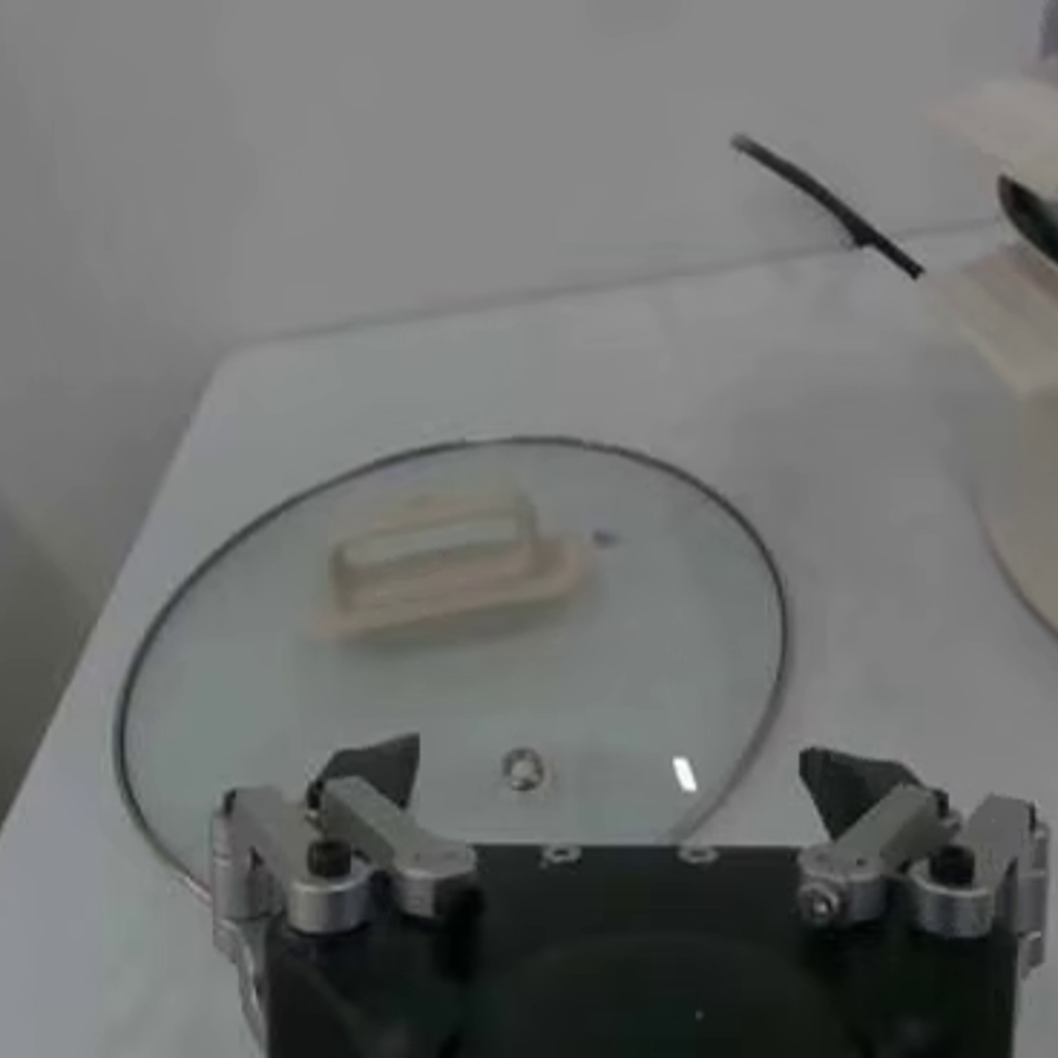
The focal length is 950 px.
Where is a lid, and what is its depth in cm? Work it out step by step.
Position in the image: (510, 599)
Endpoints: (126, 685), (787, 619)
Size in pixels = √((787 − 126)² + (685 − 619)²) = 664 px
Physical size ≈ 27.9 cm
Depth = focal length × physical size ÷ size in pixels = 950 × 27.9 ÷ 664 = 39.9 cm
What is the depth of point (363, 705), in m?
0.37
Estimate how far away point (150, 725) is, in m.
0.38
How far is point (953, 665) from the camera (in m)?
0.36
